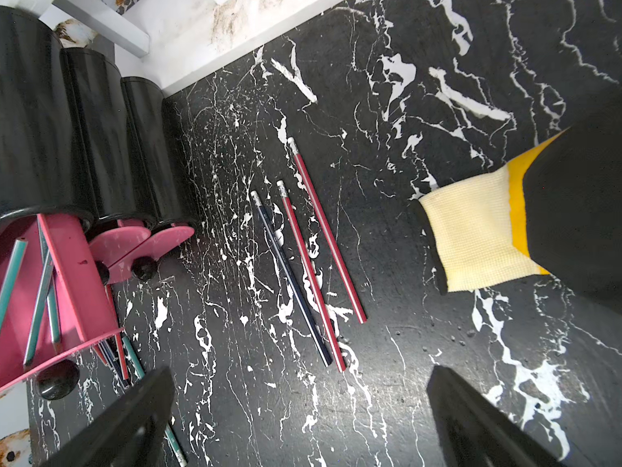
Tool tip moves 100 mm along its heading. Still short of the black knob @ x=146, y=265 afterwards? Reply YES or NO. YES
Quick one: lateral offset from the jaws to the black knob @ x=146, y=265 in millimetres? To line the gripper up with the black knob @ x=146, y=265, it needs to move 200 mm left.
